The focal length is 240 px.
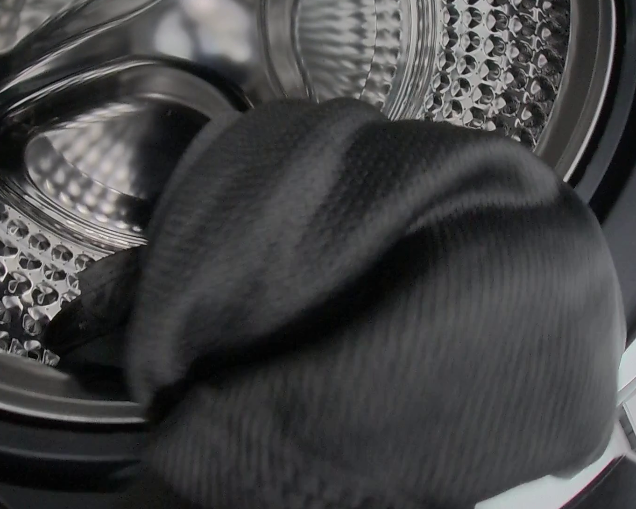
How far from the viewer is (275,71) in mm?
183

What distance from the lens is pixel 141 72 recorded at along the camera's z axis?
0.440ft

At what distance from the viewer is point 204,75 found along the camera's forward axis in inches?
6.21

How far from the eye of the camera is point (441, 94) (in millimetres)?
256

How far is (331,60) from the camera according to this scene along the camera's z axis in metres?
0.207

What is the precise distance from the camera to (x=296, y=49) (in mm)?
178

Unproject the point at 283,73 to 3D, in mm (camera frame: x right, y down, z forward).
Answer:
(-26, -162, 188)

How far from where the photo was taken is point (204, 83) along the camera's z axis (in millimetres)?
163

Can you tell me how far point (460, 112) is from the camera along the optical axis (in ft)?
0.841

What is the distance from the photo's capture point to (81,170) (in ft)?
0.541

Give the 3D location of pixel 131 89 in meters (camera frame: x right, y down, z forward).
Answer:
(-0.146, -0.139, 0.141)

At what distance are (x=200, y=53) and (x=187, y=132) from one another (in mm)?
71

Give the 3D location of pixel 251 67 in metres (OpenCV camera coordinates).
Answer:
(-0.051, -0.158, 0.171)
